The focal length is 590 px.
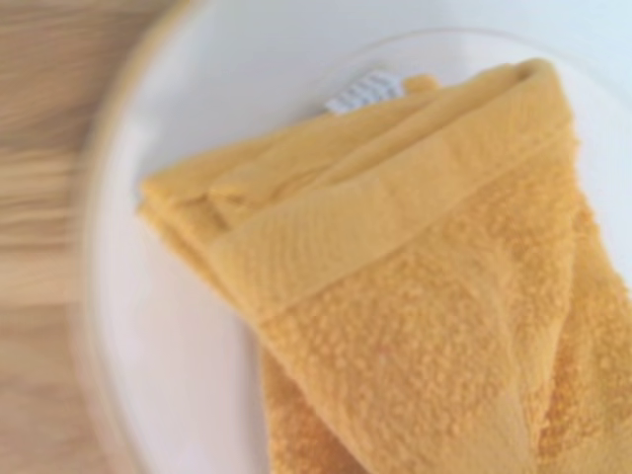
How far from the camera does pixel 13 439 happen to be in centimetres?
17.2

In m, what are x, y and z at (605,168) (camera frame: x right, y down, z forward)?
(0.108, -0.028, 0.229)

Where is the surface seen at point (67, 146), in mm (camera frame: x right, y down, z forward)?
(-80, -29, 186)

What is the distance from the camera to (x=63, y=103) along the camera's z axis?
0.188 m

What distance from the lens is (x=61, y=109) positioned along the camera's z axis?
18.7 cm

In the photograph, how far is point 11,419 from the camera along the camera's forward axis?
0.173 meters

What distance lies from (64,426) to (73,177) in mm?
75

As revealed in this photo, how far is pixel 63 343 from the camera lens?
0.585ft

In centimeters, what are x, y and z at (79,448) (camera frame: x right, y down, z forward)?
(-7.2, 6.1, 17.5)

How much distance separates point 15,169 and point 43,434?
7.9 centimetres

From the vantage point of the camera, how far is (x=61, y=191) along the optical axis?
0.601 feet

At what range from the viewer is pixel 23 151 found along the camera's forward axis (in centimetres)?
18.3

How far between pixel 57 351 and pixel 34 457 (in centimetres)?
3.1

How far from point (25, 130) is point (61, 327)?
6.2 cm

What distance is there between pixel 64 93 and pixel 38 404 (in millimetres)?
95

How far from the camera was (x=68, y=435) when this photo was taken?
175mm

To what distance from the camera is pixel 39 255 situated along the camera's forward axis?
0.180 metres
